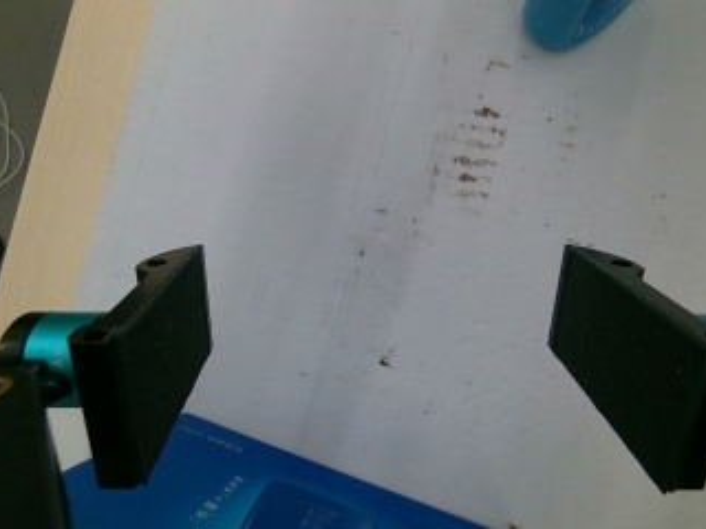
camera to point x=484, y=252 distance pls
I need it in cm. 31.9 cm.
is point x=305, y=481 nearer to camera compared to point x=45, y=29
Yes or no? Yes.
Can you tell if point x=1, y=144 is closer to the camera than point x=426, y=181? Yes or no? No.
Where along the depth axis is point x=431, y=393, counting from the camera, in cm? 32.2 cm.
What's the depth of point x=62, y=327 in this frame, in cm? 7.6 cm.
